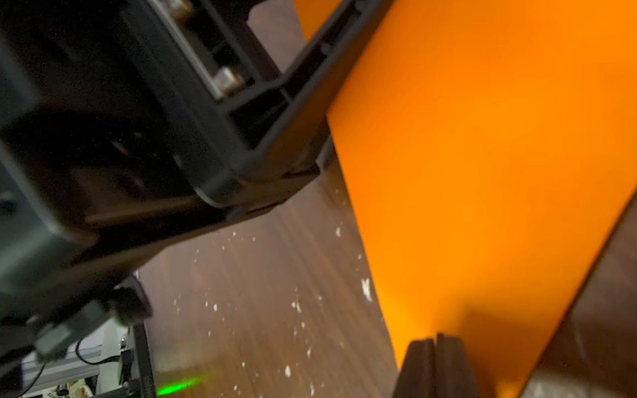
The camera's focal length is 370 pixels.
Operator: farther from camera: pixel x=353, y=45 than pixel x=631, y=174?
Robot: yes
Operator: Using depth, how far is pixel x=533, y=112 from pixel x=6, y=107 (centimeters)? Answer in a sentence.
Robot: That's roughly 9.2 centimetres.
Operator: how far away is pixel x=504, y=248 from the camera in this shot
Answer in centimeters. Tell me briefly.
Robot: Looks like 7.9 centimetres.
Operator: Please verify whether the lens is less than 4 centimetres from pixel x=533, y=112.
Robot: no
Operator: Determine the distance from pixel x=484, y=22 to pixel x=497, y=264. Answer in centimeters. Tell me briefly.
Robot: Best guess: 5.4 centimetres.
